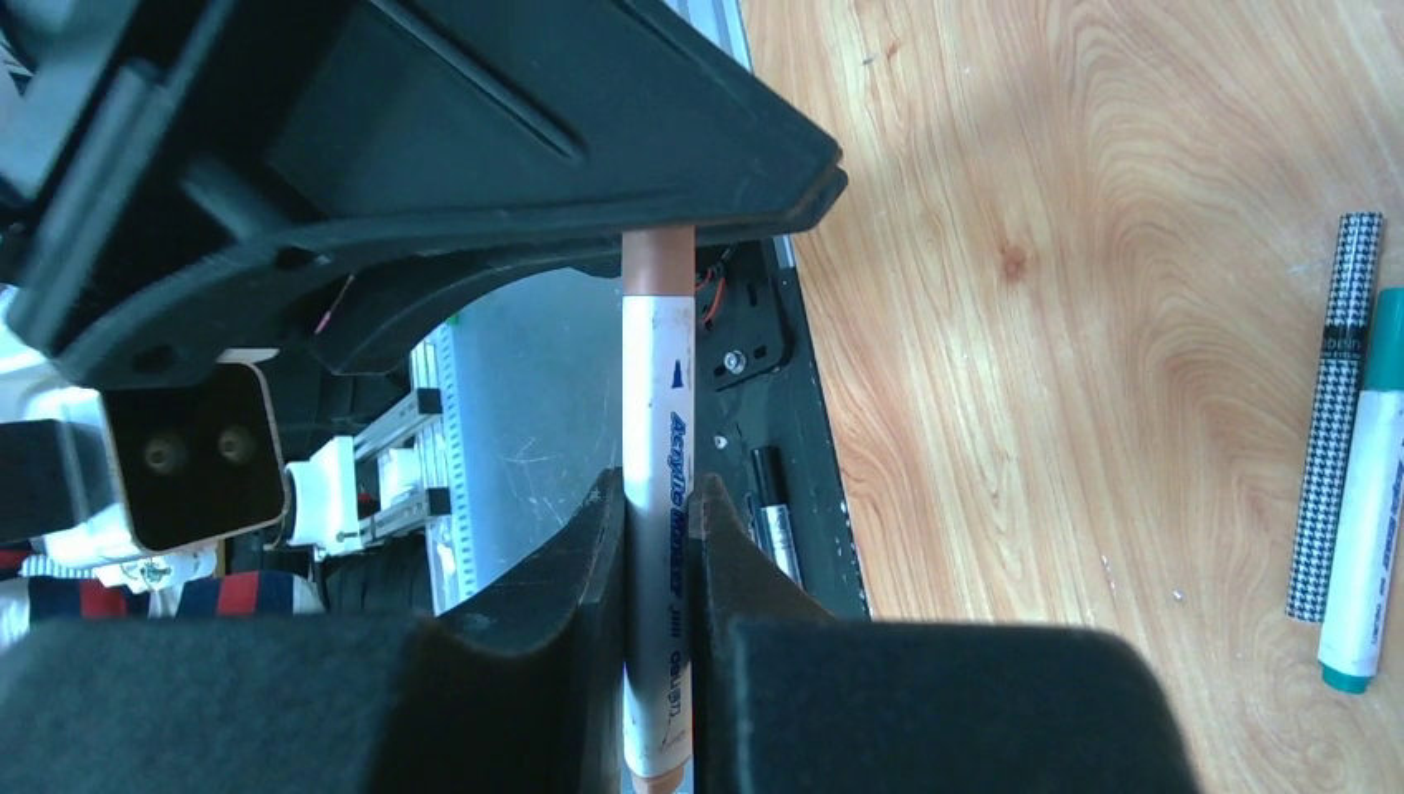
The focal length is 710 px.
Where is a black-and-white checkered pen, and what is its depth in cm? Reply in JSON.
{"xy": [1335, 416], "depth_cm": 21.9}
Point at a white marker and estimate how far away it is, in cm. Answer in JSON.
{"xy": [658, 381], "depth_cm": 12.3}
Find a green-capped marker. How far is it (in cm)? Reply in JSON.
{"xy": [1366, 497], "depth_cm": 21.4}
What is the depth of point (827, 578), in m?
0.378
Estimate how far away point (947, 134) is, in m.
0.330
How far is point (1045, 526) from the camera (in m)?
0.294
